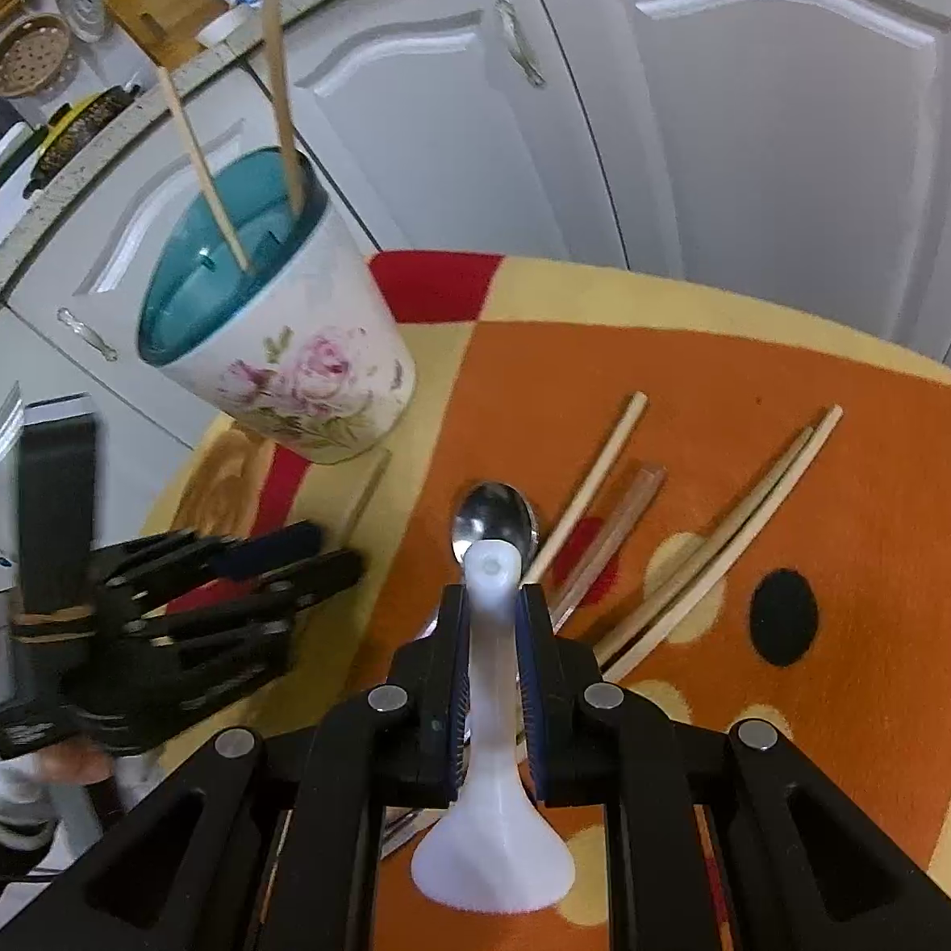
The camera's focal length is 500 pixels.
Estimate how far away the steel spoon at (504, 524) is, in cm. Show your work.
True size ~ 3.3 cm
Edge pixels: (452, 524), (538, 525)
Size in pixels = sqrt((538 - 452)**2 + (525 - 524)**2) = 86 px
Depth = focal length * true size / size in pixels = 500 * 3.3 / 86 = 19.2 cm
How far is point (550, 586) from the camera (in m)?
0.186
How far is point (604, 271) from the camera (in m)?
0.259
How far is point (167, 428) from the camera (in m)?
0.596
